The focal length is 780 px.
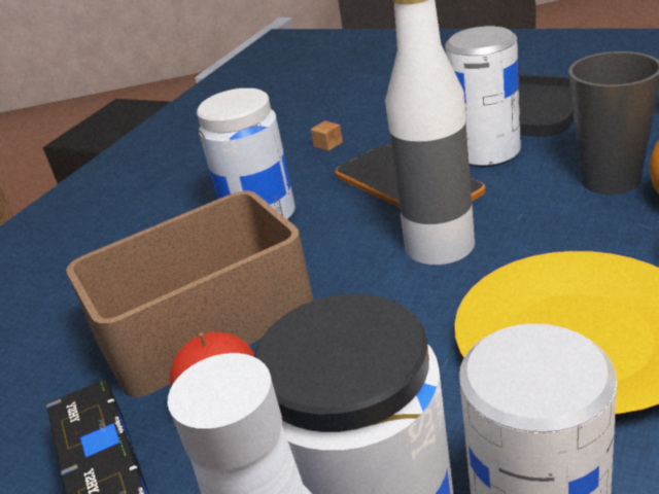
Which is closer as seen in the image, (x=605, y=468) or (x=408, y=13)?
(x=605, y=468)

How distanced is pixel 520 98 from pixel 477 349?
1.810 feet

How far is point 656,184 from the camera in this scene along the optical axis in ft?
2.10

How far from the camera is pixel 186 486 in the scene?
0.50 meters

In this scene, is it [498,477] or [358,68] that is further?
[358,68]

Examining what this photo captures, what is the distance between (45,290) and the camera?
71.6 cm

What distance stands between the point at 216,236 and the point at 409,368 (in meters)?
0.36

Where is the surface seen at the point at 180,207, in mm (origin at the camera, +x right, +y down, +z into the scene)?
(-154, -41, 806)

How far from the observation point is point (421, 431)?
1.129 ft

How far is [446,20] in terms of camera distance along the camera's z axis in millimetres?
2236

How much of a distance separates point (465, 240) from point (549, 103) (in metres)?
0.29

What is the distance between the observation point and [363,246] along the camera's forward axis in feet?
2.27

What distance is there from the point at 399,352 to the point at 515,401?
0.06 metres

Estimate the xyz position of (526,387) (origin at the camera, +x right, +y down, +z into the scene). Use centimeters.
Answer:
(9.3, 6.7, 36.9)

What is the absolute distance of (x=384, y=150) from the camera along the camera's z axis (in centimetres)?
81.9

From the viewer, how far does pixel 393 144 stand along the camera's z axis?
1.998 ft

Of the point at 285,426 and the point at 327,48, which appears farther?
the point at 327,48
